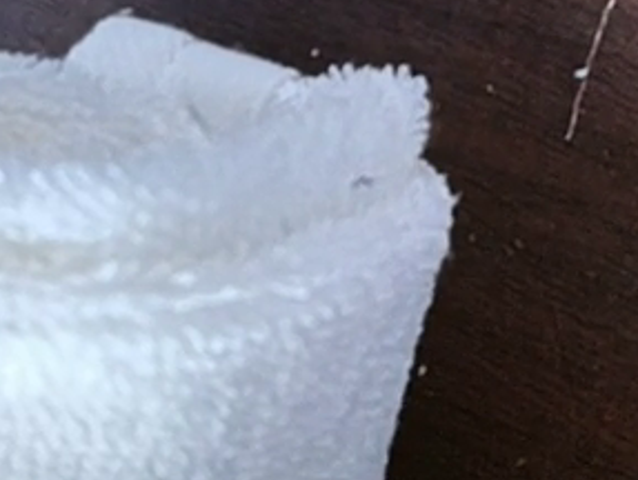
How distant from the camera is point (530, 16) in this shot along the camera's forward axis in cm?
8.8

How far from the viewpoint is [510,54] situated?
0.089 meters

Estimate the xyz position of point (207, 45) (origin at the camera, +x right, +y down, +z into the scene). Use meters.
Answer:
(-0.015, -0.026, 0.100)

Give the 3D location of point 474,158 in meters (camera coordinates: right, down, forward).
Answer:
(0.020, -0.010, 0.094)

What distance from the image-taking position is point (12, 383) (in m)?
0.052

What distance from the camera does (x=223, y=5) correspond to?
101 millimetres

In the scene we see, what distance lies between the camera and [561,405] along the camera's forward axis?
0.314 ft

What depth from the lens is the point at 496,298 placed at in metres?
0.096

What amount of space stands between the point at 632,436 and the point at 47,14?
0.350 ft

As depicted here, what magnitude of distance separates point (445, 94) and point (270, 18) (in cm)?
2.6

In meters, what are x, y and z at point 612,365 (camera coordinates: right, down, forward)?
(0.038, 0.017, 0.092)

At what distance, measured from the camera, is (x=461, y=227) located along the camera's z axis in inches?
3.78

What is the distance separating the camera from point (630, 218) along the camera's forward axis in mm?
88

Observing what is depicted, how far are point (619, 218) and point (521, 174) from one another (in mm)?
14

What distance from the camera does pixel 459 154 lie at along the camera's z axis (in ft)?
0.309
